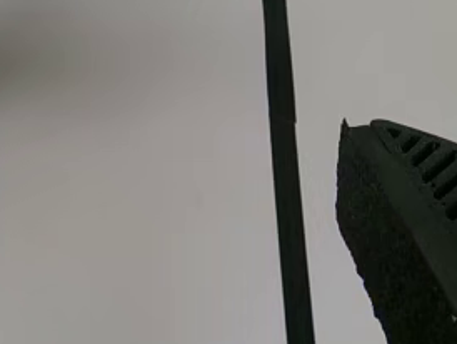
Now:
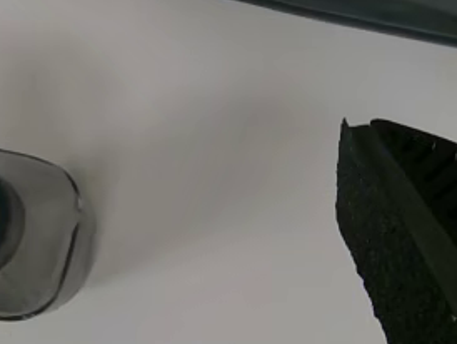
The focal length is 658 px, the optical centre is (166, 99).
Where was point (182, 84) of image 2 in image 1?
out of view
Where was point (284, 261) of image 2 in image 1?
[51, 115]
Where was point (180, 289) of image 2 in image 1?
out of view
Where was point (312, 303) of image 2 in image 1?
[79, 139]
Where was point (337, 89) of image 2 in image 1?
out of view
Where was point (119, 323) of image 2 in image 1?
out of view
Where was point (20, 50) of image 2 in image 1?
out of view
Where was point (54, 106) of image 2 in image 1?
out of view
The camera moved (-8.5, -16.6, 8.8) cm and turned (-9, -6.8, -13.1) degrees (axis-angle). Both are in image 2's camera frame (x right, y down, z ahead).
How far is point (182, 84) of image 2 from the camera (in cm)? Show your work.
Match in image 1: out of view, so can't triangulate
Depth ≈ 40.4 cm
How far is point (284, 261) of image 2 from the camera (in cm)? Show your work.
Match in image 1: (51, 115)
Lens distortion: small
Without the rotation = (51, 115) rotated by (9, 6.8, 13.1) degrees = (140, -5)
Shift in y = -5 − 261 = -266 px
Pixels from centre = -5 − 99 = -104 px
Depth = (focal length × move down − pixels from centre × move ahead) ÷ shift = (658 × (-16.6) − (-104) × 8.8) ÷ (-266) = (-10922.8 − (-915.2)) ÷ (-266) = -10007.6 ÷ (-266) = 37.6 cm
